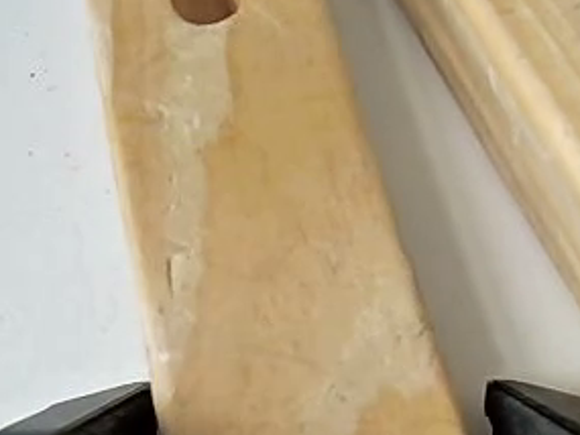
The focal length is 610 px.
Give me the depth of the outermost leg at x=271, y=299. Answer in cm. around 8.6 cm
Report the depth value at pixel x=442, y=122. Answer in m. around 0.126 m
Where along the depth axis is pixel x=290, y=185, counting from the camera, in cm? around 9.5 cm
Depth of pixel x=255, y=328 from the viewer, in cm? around 8.5 cm
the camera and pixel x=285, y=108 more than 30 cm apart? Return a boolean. false
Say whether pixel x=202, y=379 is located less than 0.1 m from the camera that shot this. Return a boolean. true
